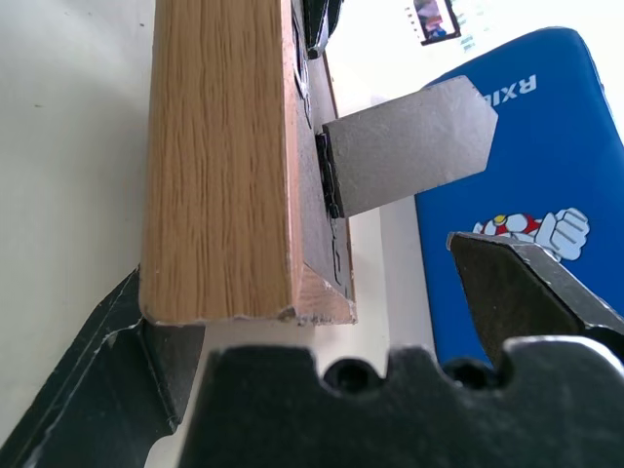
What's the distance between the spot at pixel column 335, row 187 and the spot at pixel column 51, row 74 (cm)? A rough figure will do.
roughly 10 cm
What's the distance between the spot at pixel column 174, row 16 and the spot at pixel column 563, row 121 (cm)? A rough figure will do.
roughly 32 cm
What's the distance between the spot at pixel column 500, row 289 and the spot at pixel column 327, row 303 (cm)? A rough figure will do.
roughly 4 cm
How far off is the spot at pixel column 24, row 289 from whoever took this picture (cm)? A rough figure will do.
I'd say 9 cm.
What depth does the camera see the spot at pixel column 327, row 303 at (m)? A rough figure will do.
Looks like 0.07 m.
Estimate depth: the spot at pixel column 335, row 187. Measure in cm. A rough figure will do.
11 cm or so.
